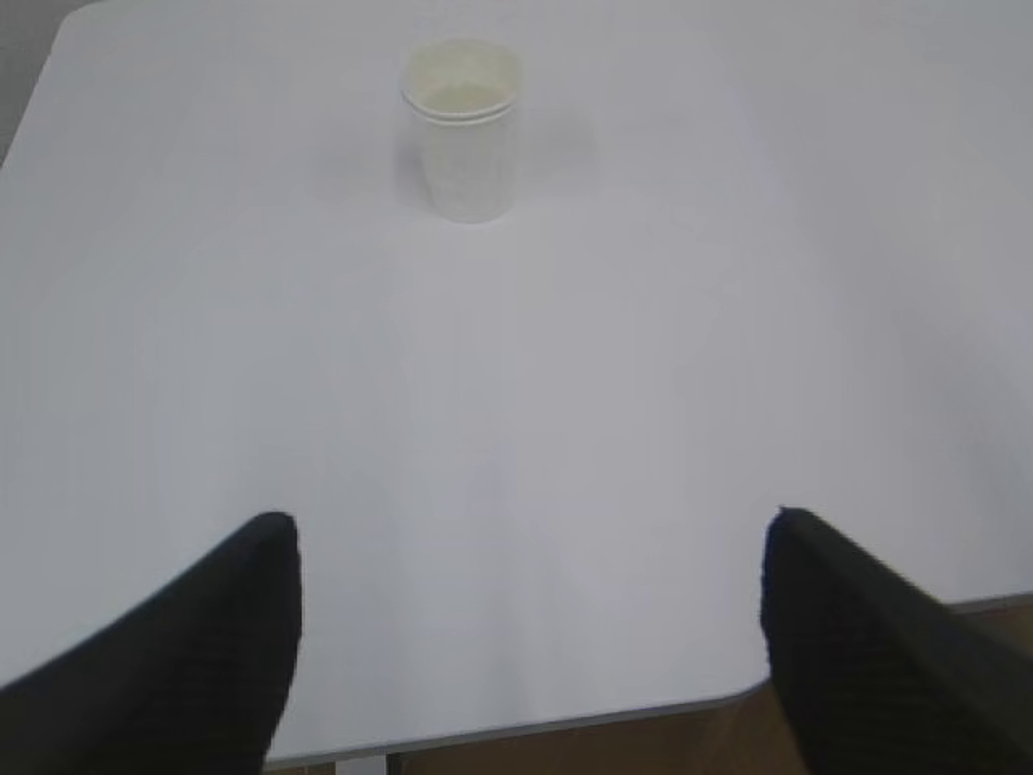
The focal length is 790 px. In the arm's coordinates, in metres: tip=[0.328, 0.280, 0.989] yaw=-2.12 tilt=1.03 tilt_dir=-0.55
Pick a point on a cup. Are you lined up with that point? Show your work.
Cup: at (464, 128)
Spot straight below the gripper: below the picture
Gap right in the picture ≈ -0.031 m
Gap up in the picture ≈ 0.290 m
Picture right, in the arm's axes = (cos(yaw), sin(yaw)) = (cos(-2.12), sin(-2.12)) = (-0.522, -0.853)
Picture up, in the arm's axes = (-sin(yaw), cos(yaw)) = (0.853, -0.522)
Move = gap right * picture right + gap up * picture up = -0.031 * (-0.522, -0.853) + 0.290 * (0.853, -0.522) = (0.264, -0.125) m
Goal = tip + move = (0.328, 0.280) + (0.264, -0.125) = (0.592, 0.155) m
Distance to move = sqrt(0.264^2 + (-0.125)^2) = 0.292 m
Lined up (within 0.02 m)? 0.292 >= 0.02, so no
